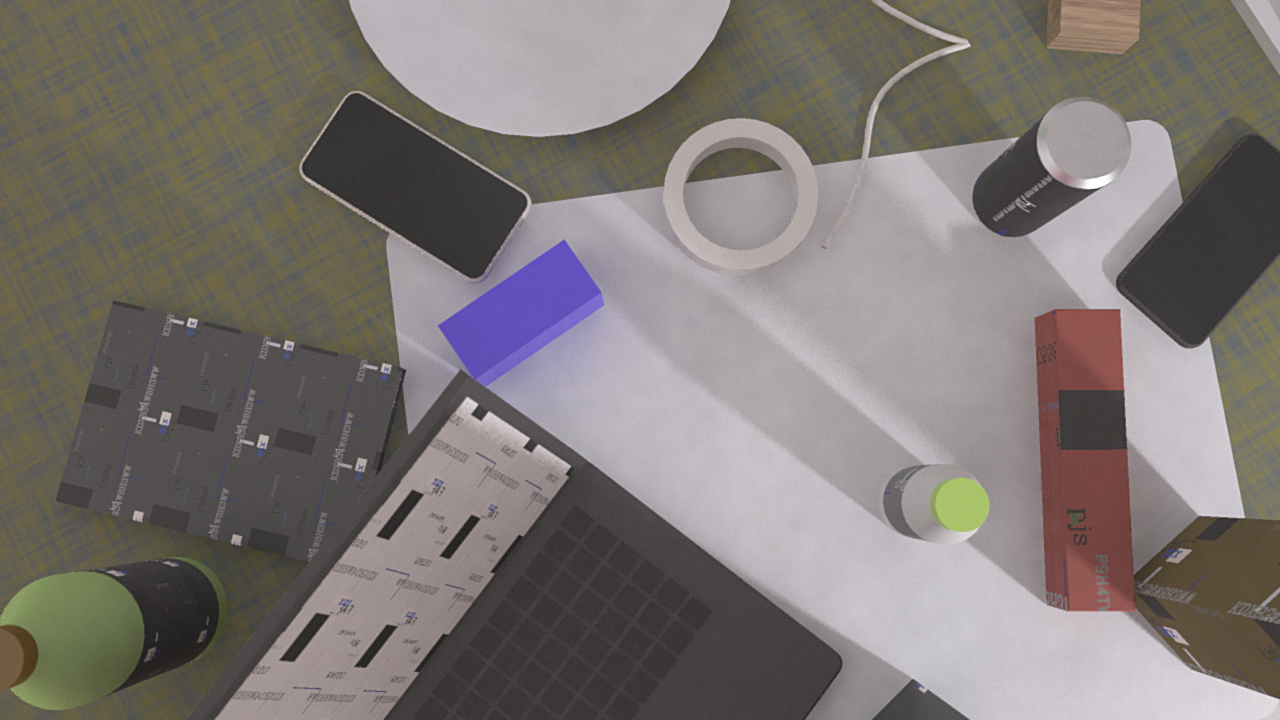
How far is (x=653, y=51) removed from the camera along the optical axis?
76.2 cm

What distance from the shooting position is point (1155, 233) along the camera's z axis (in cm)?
75.7

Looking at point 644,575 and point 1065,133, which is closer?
point 1065,133

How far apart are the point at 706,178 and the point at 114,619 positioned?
447 millimetres

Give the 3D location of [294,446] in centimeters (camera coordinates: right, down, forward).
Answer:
(-22.5, 5.6, 73.5)

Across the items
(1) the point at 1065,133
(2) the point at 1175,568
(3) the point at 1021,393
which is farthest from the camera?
(3) the point at 1021,393

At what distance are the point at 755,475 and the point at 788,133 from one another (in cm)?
23.3

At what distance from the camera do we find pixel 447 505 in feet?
2.00

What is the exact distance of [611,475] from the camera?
743 mm

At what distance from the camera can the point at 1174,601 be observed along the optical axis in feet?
2.15

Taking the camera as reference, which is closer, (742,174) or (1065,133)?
(1065,133)

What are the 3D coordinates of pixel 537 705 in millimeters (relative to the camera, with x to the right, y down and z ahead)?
(-65, 219, 715)

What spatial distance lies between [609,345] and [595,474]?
0.09 metres

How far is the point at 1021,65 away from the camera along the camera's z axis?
773mm

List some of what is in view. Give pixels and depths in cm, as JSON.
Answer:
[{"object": "bottle", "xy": [933, 503], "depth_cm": 63.3}, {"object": "book", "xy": [227, 432], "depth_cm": 73.6}]

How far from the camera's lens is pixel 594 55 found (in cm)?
77.0

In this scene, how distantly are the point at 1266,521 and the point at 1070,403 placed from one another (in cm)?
12.7

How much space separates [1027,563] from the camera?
0.74 m
